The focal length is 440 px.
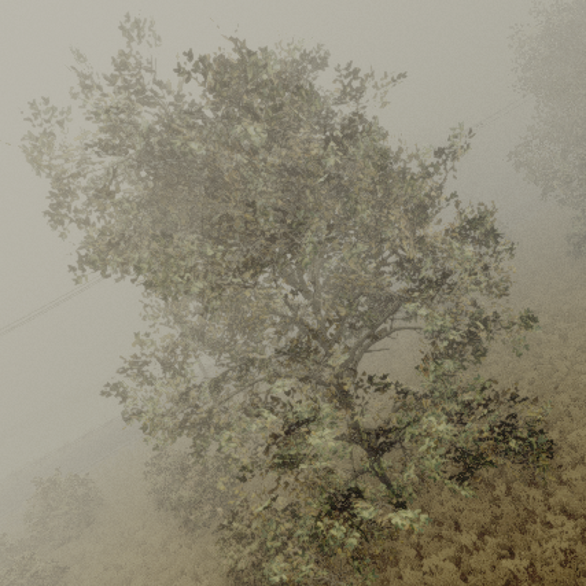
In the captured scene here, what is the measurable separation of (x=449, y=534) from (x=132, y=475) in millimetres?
20621

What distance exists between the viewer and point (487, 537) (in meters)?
11.1

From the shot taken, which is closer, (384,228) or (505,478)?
(384,228)

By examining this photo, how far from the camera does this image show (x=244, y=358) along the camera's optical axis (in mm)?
15257

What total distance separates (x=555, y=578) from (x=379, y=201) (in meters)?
9.13

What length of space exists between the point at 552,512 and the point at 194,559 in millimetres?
12117

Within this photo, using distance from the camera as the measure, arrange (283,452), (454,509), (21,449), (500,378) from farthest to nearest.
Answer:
(21,449) → (500,378) → (454,509) → (283,452)

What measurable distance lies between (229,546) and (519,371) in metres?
13.8

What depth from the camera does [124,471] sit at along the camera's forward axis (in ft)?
90.2

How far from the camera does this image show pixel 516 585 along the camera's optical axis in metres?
9.75

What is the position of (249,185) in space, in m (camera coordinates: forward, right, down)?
(9.25, -0.89, -2.18)

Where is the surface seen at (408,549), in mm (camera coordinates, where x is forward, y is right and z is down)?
(11744, 3225, 7172)

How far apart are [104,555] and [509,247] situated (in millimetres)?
19749

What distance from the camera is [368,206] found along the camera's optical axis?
10798 millimetres

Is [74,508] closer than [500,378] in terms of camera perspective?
No

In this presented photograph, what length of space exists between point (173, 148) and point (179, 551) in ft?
49.7

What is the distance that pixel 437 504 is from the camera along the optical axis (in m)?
12.4

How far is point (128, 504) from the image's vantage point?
2221 centimetres

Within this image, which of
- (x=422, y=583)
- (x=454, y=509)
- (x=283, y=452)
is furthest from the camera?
(x=454, y=509)

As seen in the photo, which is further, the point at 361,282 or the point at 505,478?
the point at 505,478

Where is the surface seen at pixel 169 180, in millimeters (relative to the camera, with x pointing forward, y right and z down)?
(9572, -2611, -2362)

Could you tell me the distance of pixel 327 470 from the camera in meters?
8.85
